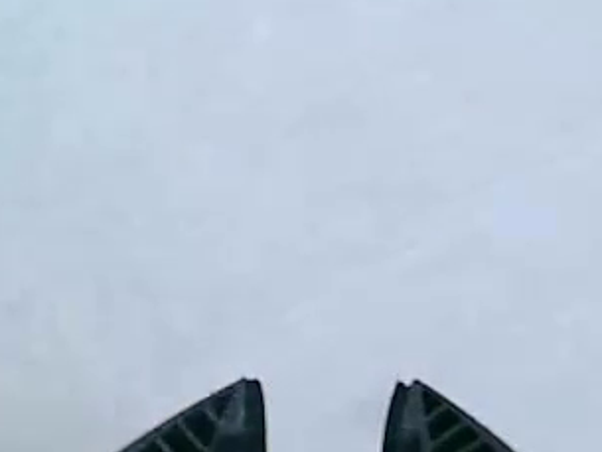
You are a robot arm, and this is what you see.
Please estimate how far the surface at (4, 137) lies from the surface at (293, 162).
About 9.8cm.
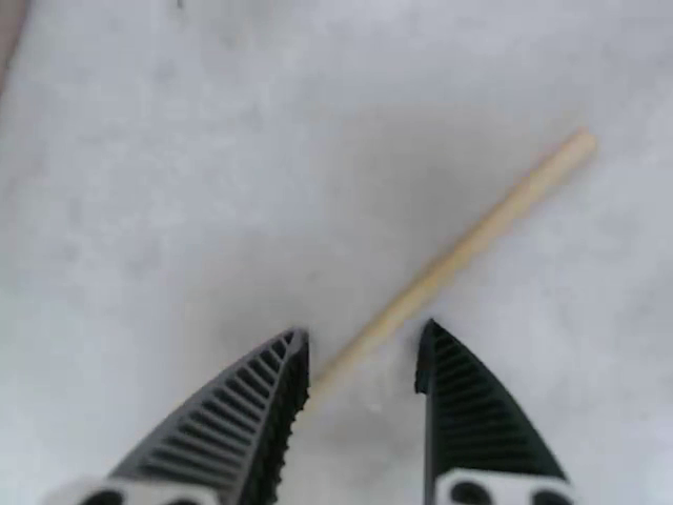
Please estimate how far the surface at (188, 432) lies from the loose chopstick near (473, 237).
About 7.9cm.
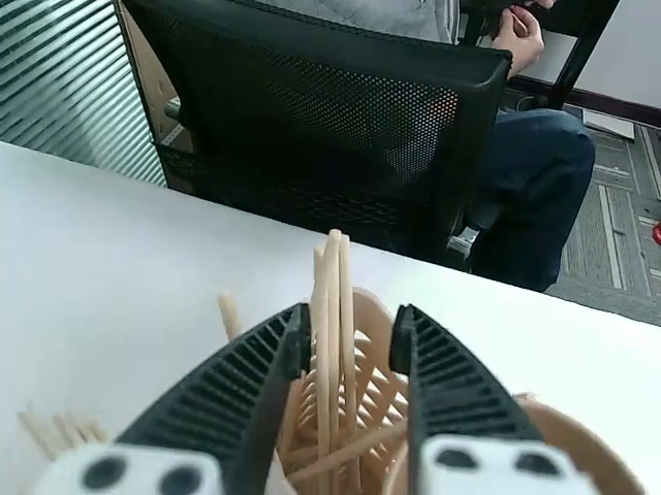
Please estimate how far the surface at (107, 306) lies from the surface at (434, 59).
About 31.5cm.
